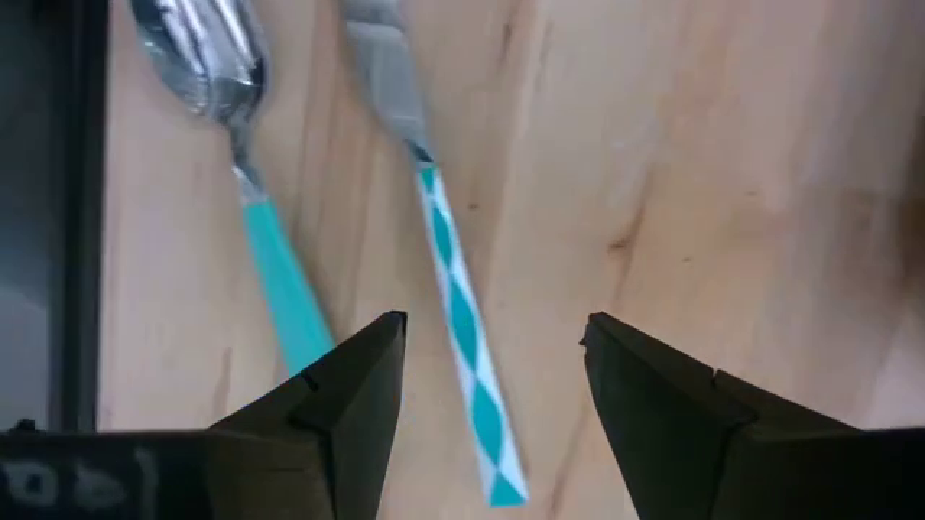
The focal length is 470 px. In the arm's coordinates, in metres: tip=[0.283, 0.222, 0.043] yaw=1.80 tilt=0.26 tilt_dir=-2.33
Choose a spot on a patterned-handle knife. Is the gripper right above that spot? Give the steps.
Patterned-handle knife: at (461, 312)
Spot straight below the gripper: (514, 291)
Offset right in the image ≈ -0.017 m
Offset up in the image ≈ -0.006 m
Image right, in the arm's axes = (cos(yaw), sin(yaw)) = (cos(1.80), sin(1.80)) = (-0.227, 0.974)
Image up, in the arm's axes = (-sin(yaw), cos(yaw)) = (-0.974, -0.227)
Move = offset right × image right + offset up × image up = -0.017 × (-0.227, 0.974) + (-0.006) × (-0.974, -0.227) = (0.010, -0.015) m
New position = tip + move = (0.283, 0.222) + (0.010, -0.015) = (0.293, 0.207) m
Distance to move = √(0.010² + (-0.015)²) = 0.018 m
Lined up (within 0.02 m)? 0.018 < 0.02, so yes
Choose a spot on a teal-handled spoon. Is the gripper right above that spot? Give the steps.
Teal-handled spoon: at (259, 202)
Spot straight below the gripper: (514, 291)
Offset right in the image ≈ -0.086 m
Offset up in the image ≈ 0.030 m
Image right, in the arm's axes = (cos(yaw), sin(yaw)) = (cos(1.80), sin(1.80)) = (-0.227, 0.974)
Image up, in the arm's axes = (-sin(yaw), cos(yaw)) = (-0.974, -0.227)
Move = offset right × image right + offset up × image up = -0.086 × (-0.227, 0.974) + 0.030 × (-0.974, -0.227) = (-0.010, -0.091) m
New position = tip + move = (0.283, 0.222) + (-0.010, -0.091) = (0.273, 0.131) m
Distance to move = √((-0.010)² + (-0.091)²) = 0.092 m
Lined up (within 0.02 m)? 0.092 ≥ 0.02, so no
